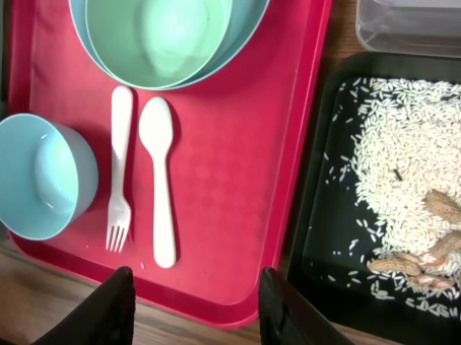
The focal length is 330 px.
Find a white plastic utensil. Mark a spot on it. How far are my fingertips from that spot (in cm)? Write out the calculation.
Where the fingertips would meet: at (195, 282), depth ≈ 9.5 cm
White plastic utensil: at (154, 127), depth ≈ 29.7 cm
Ahead = object depth − fingertip depth = 29.7 − 9.5 = 20.2 cm
Right of the fingertips ≈ -3.7 cm
Down from the fingertips ≈ -6.6 cm
Straight-line distance = √(ahead² + right² + down²) = √(20.2² + (-3.7)² + (-6.6)²) = 21.6 cm
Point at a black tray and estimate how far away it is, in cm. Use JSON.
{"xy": [389, 320], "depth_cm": 24.1}
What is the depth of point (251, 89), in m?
0.27
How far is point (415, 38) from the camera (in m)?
0.22
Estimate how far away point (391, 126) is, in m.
0.24
